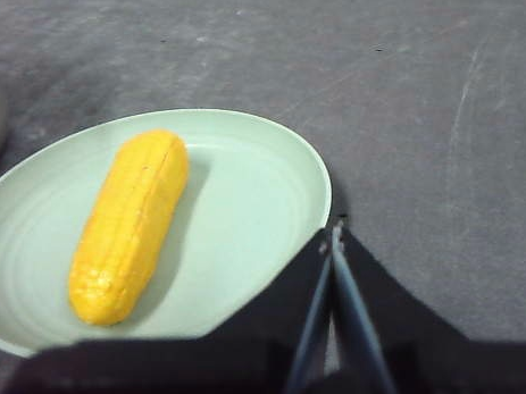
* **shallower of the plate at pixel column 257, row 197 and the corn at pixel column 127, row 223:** the corn
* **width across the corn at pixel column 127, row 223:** 4 cm
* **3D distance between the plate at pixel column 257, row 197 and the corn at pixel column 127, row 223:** 9 cm
